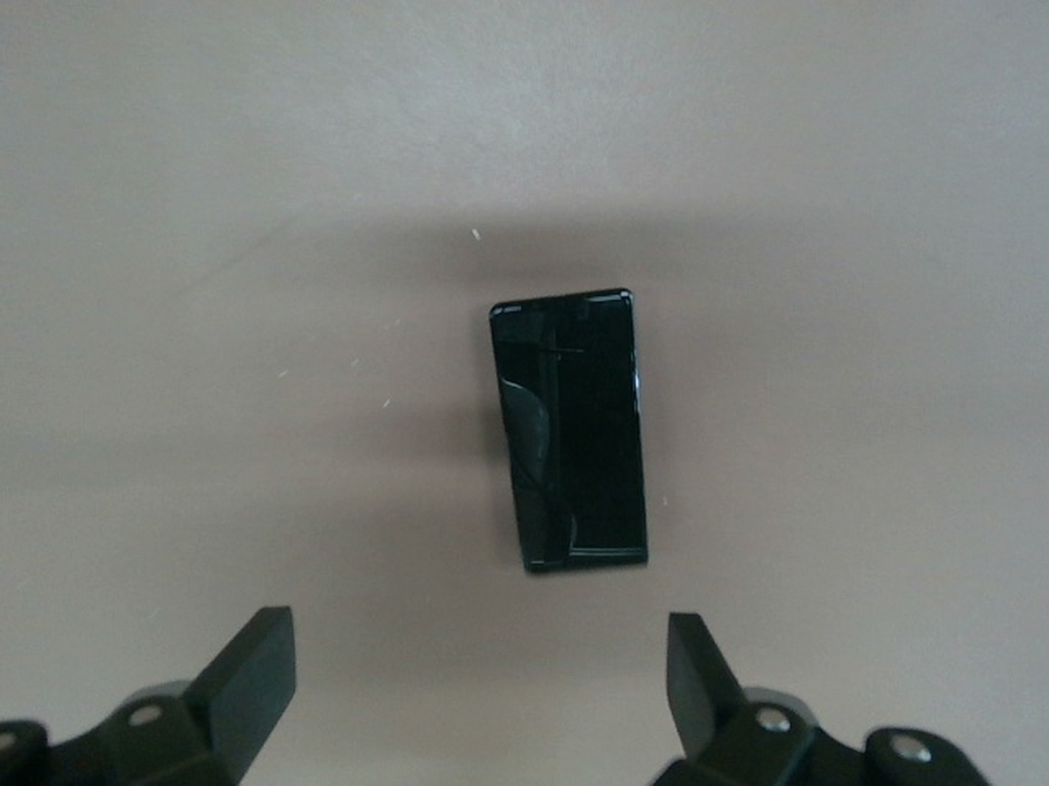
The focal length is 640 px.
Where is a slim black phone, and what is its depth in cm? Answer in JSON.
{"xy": [566, 356], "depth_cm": 32.1}
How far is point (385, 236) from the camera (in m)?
0.307
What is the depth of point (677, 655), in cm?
13.6
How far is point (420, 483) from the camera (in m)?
0.353
